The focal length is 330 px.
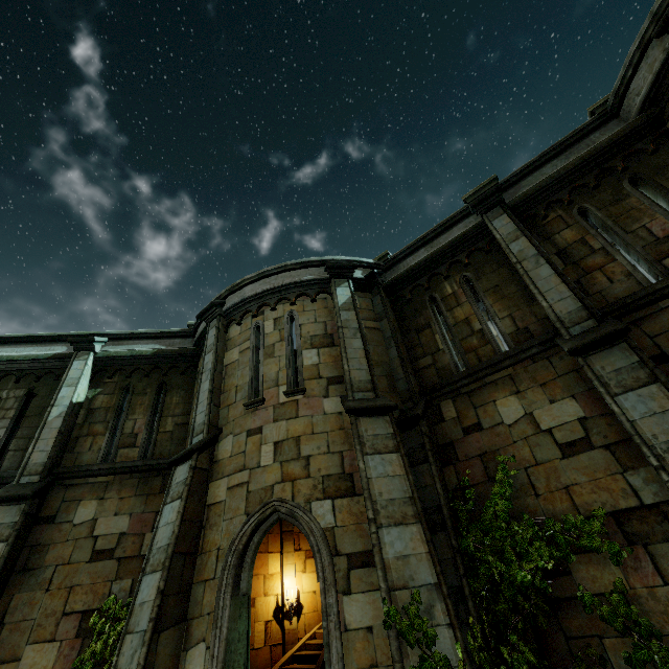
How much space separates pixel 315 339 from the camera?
27.9ft

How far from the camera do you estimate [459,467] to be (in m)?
6.44

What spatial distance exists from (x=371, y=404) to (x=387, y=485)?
5.10 ft

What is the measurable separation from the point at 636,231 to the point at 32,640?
14.0m

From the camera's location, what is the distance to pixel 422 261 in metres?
9.19

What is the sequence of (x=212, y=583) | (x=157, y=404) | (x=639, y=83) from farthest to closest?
(x=157, y=404) > (x=639, y=83) > (x=212, y=583)

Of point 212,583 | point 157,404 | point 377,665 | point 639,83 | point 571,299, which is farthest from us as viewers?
point 157,404

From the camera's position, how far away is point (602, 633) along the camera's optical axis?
4.27m

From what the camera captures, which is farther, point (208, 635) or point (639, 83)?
point (639, 83)

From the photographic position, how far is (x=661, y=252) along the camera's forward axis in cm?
600

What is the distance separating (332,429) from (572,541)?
4201 mm

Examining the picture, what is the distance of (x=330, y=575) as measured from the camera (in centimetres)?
517

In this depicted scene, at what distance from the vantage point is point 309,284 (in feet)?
31.3

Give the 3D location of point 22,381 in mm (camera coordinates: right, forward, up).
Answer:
(-9372, 10047, -1397)

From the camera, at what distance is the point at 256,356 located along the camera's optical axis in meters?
8.73

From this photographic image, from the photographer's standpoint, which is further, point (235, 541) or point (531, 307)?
point (531, 307)

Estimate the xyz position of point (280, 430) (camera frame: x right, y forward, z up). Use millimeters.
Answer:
(-1144, 7109, -2033)

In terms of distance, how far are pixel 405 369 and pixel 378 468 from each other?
270cm

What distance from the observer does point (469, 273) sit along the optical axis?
8391 mm

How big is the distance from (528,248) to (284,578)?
1329 cm

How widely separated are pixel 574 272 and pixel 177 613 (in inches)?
380

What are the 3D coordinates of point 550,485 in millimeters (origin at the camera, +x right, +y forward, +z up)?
(3476, 5387, -2432)

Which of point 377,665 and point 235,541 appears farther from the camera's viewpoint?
point 235,541
